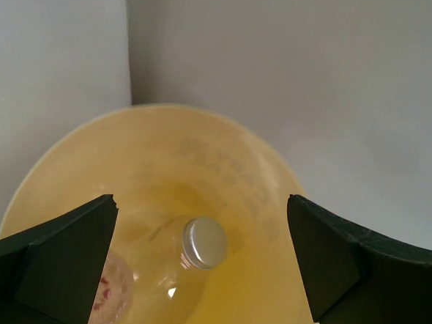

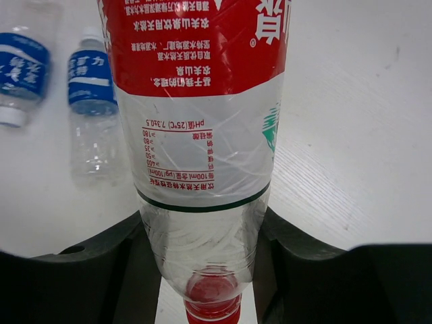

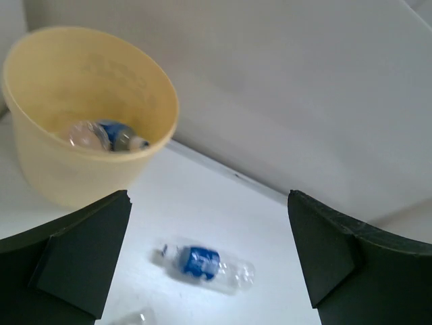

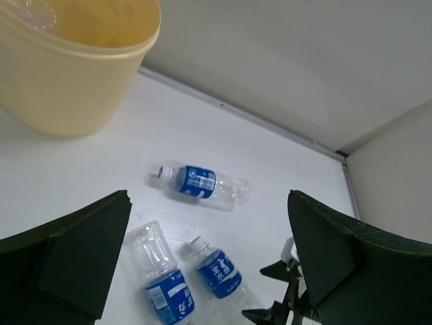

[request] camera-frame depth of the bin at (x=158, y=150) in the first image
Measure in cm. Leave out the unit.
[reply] 29.9
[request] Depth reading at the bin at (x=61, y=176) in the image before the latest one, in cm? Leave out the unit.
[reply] 39.6
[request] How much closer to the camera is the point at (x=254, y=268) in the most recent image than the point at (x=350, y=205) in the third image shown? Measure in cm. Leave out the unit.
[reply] 31.0
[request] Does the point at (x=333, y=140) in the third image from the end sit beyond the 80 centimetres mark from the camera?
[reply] No
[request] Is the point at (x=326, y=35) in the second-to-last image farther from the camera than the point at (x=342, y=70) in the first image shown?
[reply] Yes
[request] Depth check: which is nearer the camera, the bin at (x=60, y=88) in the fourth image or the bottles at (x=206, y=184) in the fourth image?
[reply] bin
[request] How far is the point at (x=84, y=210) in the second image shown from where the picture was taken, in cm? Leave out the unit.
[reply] 36.0
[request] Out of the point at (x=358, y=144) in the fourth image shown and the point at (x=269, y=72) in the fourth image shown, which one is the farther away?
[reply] point at (x=358, y=144) in the fourth image shown
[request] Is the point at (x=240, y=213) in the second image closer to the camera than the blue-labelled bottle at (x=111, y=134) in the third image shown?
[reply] Yes
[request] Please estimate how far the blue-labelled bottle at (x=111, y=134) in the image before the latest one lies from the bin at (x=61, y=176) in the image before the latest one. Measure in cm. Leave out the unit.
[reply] 10.6
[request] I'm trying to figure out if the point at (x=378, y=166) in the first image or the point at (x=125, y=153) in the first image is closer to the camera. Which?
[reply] point at (x=125, y=153) in the first image
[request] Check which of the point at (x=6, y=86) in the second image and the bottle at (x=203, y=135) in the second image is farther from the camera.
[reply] point at (x=6, y=86) in the second image
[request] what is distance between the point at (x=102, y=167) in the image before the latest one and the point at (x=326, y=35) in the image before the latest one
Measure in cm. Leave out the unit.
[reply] 46.1
